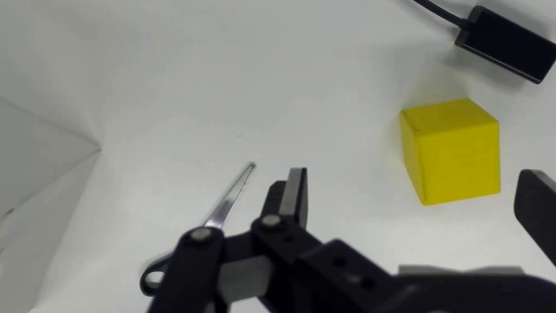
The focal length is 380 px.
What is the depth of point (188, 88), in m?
0.261
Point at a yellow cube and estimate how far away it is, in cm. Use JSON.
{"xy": [458, 160], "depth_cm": 23.2}
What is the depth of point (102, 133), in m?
0.270
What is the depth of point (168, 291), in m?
0.085
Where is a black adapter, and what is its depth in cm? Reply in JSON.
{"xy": [508, 44], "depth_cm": 24.3}
